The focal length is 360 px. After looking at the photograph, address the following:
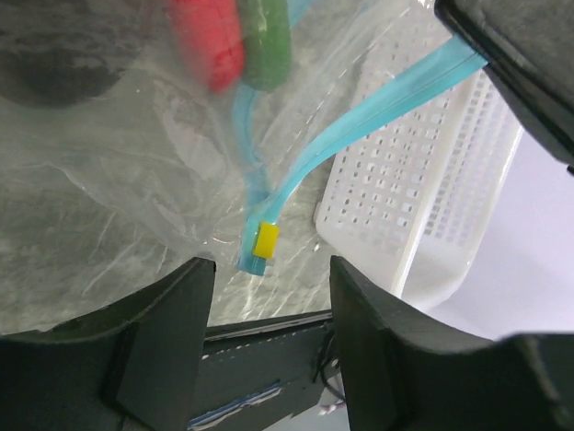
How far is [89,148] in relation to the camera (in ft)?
0.540

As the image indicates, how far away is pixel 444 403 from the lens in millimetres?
49

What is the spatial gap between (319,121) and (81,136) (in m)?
0.181

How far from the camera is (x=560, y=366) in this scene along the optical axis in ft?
0.103

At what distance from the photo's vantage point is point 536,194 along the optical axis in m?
0.651

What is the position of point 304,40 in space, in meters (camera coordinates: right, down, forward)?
(0.012, -0.121, 0.249)

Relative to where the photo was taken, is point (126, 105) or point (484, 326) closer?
point (126, 105)

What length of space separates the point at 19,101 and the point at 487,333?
2.514ft

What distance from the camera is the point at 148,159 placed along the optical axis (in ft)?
0.620

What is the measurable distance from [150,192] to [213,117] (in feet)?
0.188

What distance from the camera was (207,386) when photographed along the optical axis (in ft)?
0.945

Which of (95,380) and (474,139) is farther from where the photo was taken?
(474,139)

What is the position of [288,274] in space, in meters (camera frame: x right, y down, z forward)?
(0.001, 0.054, 0.331)

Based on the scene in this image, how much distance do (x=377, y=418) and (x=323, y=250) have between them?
0.294 metres

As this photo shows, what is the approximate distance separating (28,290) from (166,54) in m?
0.130

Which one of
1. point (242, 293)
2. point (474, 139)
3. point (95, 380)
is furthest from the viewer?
point (474, 139)

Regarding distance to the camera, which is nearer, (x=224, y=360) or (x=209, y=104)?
(x=209, y=104)

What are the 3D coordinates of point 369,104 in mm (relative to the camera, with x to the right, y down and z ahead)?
(29, -39, 125)

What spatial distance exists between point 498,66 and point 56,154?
170 mm

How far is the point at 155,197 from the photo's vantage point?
0.200 meters

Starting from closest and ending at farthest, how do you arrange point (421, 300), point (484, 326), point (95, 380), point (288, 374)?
point (95, 380) → point (421, 300) → point (288, 374) → point (484, 326)

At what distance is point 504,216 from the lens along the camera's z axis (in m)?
0.677

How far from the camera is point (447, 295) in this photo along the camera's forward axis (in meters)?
0.387
